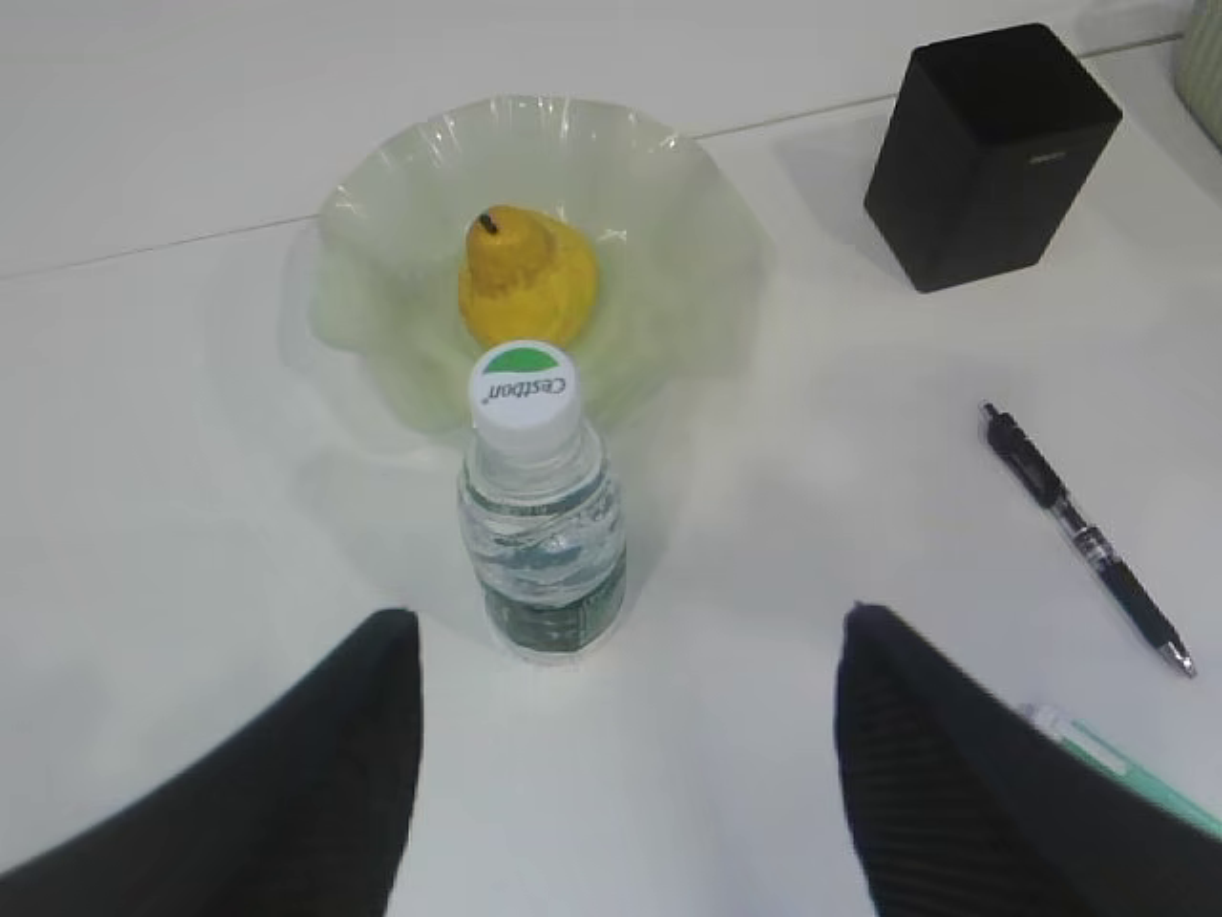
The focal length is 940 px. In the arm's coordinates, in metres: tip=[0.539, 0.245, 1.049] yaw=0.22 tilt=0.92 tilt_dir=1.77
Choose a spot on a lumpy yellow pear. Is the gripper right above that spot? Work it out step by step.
Lumpy yellow pear: pixel (526, 283)
Spot straight below the gripper: (599, 898)
Offset right in the picture: about -0.039 m
Offset up in the picture: about 0.246 m
Picture right, in the arm's axes = (cos(yaw), sin(yaw)) = (cos(0.22), sin(0.22)) = (0.976, 0.218)
Picture up, in the arm's axes = (-sin(yaw), cos(yaw)) = (-0.218, 0.976)
Move = offset right * picture right + offset up * picture up = -0.039 * (0.976, 0.218) + 0.246 * (-0.218, 0.976) = (-0.092, 0.232) m
Target = tip + move = (0.539, 0.245) + (-0.092, 0.232) = (0.447, 0.477) m
Length of the move = sqrt((-0.092)^2 + 0.232^2) = 0.250 m
Lined up (within 0.02 m)? 0.250 >= 0.02, so no
